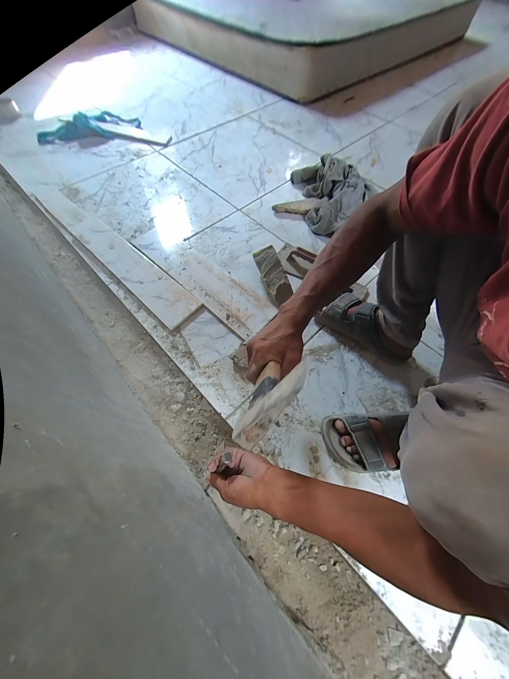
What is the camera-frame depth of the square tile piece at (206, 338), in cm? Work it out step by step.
Edge pixels: (196, 315), (229, 356)
Real span parallel to the image plane ≈ 13.4 cm
Span in pixels = √((229 − 196)² + (356 − 315)²) = 53 px
Focal length ≈ 240 px
Distance from the camera = focal length × real span / span in pixels = 240 × 13.4 / 53 = 60.7 cm
